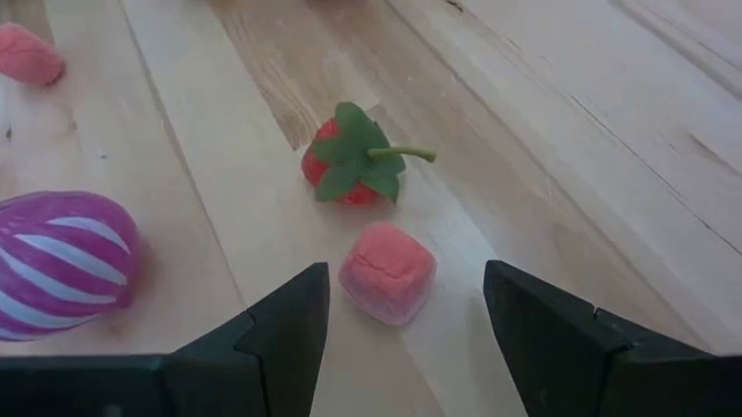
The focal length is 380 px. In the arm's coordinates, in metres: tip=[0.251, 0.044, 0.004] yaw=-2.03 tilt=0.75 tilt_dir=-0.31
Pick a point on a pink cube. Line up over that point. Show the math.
Pink cube: at (387, 270)
Spot straight below the gripper: (409, 276)
Gap right in the picture: about -0.007 m
Gap up in the picture: about 0.002 m
Picture right, in the arm's axes = (cos(yaw), sin(yaw)) = (cos(-2.03), sin(-2.03)) = (-0.443, -0.896)
Picture up, in the arm's axes = (-sin(yaw), cos(yaw)) = (0.896, -0.443)
Move = gap right * picture right + gap up * picture up = -0.007 * (-0.443, -0.896) + 0.002 * (0.896, -0.443) = (0.005, 0.005) m
New position = tip + move = (0.251, 0.044) + (0.005, 0.005) = (0.256, 0.049) m
Length of the move = sqrt(0.005^2 + 0.005^2) = 0.007 m
Lined up already (within 0.02 m)? 0.007 < 0.02, so yes
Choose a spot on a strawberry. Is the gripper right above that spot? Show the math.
Strawberry: at (348, 156)
Spot straight below the gripper: (409, 276)
Gap right in the picture: about -0.020 m
Gap up in the picture: about 0.039 m
Picture right, in the arm's axes = (cos(yaw), sin(yaw)) = (cos(-2.03), sin(-2.03)) = (-0.443, -0.896)
Picture up, in the arm's axes = (-sin(yaw), cos(yaw)) = (0.896, -0.443)
Move = gap right * picture right + gap up * picture up = -0.020 * (-0.443, -0.896) + 0.039 * (0.896, -0.443) = (0.044, 0.001) m
New position = tip + move = (0.251, 0.044) + (0.044, 0.001) = (0.295, 0.045) m
Length of the move = sqrt(0.044^2 + 0.001^2) = 0.044 m
Lined up (within 0.02 m)? 0.044 >= 0.02, so no
